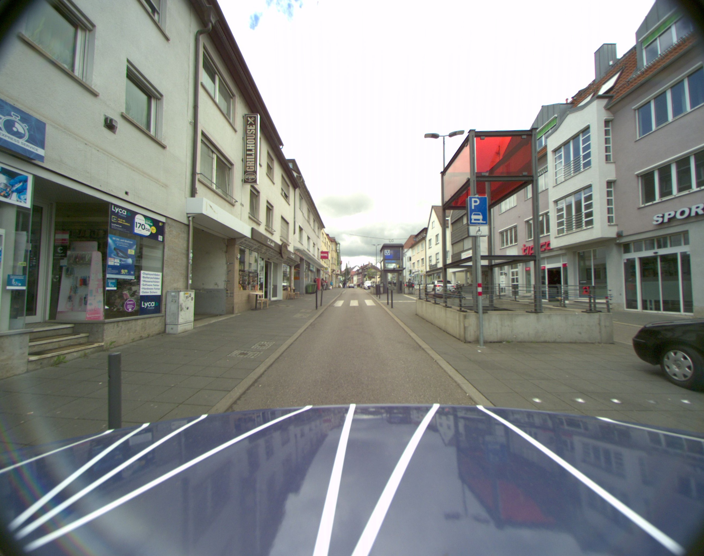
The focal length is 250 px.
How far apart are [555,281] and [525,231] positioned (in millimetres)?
4391

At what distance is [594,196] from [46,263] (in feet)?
63.7

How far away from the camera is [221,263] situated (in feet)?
31.7

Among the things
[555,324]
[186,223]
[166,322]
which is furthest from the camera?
[186,223]

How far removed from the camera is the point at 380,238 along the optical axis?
37693 mm

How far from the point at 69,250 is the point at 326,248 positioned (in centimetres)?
3649

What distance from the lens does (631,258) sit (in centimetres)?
1150

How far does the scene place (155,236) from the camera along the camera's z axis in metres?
5.89

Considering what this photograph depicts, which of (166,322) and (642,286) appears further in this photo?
(642,286)

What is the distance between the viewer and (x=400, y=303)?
15.8m

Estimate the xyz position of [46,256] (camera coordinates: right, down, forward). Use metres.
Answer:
(-5.73, -0.46, 4.60)

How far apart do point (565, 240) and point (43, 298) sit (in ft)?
65.6

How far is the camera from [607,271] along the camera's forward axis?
40.1ft

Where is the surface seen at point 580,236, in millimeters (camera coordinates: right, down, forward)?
(11794, -2318, 12845)

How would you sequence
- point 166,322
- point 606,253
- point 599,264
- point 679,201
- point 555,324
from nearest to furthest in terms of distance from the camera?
point 555,324, point 166,322, point 679,201, point 606,253, point 599,264

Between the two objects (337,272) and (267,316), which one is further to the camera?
(337,272)

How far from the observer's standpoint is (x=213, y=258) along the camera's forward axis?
9670 millimetres

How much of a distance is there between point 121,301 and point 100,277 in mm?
1083

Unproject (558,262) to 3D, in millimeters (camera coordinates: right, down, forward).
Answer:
(12841, -1106, 15452)

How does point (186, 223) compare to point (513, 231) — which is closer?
point (186, 223)

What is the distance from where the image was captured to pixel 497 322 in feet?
17.9

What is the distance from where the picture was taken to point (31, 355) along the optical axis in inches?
151

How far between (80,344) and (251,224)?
25.5ft
